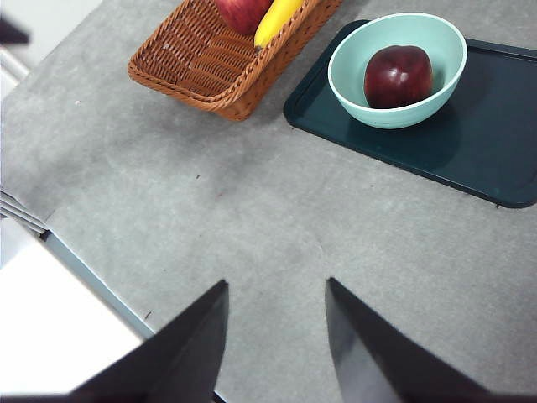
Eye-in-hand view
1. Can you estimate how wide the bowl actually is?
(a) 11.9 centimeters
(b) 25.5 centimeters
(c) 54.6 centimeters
(a)
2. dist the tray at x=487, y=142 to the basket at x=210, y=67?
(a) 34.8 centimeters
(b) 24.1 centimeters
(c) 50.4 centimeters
(a)
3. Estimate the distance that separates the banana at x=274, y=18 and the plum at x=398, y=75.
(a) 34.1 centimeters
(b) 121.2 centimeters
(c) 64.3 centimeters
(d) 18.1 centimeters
(d)
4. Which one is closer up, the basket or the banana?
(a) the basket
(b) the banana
(b)
